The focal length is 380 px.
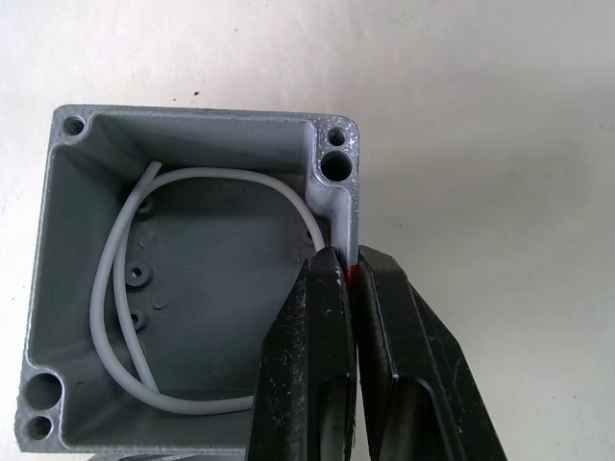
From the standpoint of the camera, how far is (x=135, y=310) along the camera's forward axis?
107 millimetres

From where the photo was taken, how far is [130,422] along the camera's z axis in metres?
0.088

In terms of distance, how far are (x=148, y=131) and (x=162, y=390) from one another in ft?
0.231

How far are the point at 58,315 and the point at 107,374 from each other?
0.065 feet

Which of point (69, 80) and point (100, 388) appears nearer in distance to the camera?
point (100, 388)

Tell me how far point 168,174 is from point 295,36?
7.2 centimetres

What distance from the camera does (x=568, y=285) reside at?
127 mm

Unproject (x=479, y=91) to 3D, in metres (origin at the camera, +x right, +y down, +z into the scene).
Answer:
(0.063, -0.051, 0.138)

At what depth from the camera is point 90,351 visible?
95 millimetres

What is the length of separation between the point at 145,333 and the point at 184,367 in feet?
0.049

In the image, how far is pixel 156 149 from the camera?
0.339ft

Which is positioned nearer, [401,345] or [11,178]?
[401,345]

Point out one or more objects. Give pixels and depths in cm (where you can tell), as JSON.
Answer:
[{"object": "box", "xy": [203, 288], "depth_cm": 11.2}, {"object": "white wire", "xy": [107, 288]}]

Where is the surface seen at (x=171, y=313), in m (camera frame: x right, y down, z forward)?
(-0.040, 0.025, 0.111)

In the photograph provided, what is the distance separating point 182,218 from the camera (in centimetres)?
11.5

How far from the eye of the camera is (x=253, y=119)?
87 millimetres

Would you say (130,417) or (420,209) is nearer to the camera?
(130,417)

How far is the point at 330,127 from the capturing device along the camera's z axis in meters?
0.090
